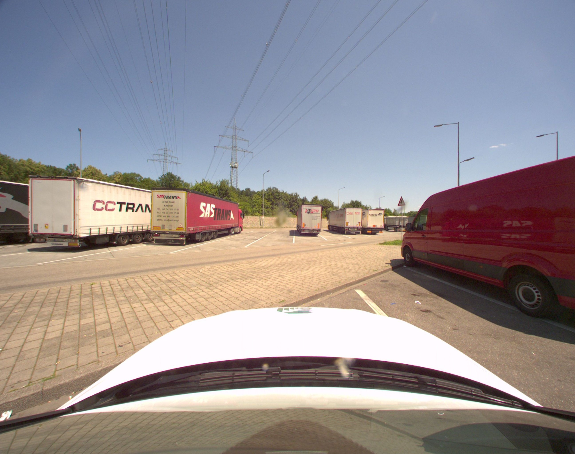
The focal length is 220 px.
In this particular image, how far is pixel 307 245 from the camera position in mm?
16916

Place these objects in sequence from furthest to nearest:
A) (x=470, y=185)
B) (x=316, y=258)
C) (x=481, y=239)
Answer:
(x=316, y=258) > (x=470, y=185) > (x=481, y=239)

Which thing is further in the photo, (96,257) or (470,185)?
(96,257)

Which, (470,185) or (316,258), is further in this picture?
(316,258)

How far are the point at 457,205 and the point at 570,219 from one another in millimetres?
2435

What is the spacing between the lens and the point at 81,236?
38.5 ft

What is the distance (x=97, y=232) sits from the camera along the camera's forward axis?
1262cm

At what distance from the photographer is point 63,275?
21.5 ft

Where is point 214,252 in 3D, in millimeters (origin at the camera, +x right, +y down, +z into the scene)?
(-4468, 1530, 12545)

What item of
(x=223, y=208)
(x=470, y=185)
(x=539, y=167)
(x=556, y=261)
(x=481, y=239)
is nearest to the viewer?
(x=556, y=261)

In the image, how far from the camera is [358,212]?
31.9 metres

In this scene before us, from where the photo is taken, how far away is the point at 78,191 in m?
11.5

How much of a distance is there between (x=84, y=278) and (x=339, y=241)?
60.2ft

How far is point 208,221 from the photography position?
1881 centimetres

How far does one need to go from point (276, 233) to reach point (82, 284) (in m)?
26.4

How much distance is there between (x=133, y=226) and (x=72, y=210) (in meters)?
4.37

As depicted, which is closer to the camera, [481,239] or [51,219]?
[481,239]

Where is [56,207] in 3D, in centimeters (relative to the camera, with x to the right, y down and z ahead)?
(-1246, -98, 1142)

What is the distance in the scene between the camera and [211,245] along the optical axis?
16.1 meters

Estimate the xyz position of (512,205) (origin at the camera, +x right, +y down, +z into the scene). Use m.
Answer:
(4.07, -0.38, 3.96)

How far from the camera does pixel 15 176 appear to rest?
235 feet

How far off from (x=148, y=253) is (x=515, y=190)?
14529mm

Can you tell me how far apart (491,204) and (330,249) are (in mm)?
8011
